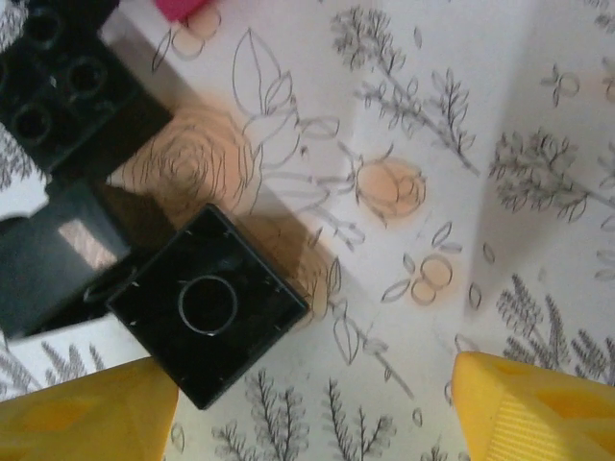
The depth at pixel column 211, row 417 is 10 centimeters.
The depth at pixel column 515, row 317 is 10 centimeters.
In this image, the depth of pixel column 497, row 165 is roughly 10 centimeters.
